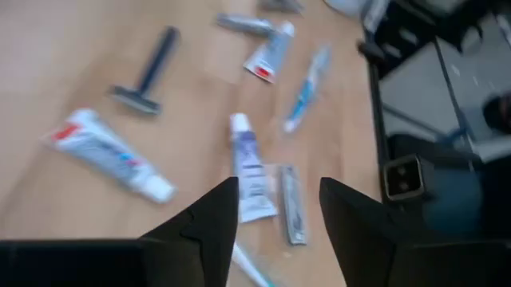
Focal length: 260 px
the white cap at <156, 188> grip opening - 2.2 cm
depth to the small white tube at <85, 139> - 19.8 cm
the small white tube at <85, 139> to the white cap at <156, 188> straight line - 6.8 cm
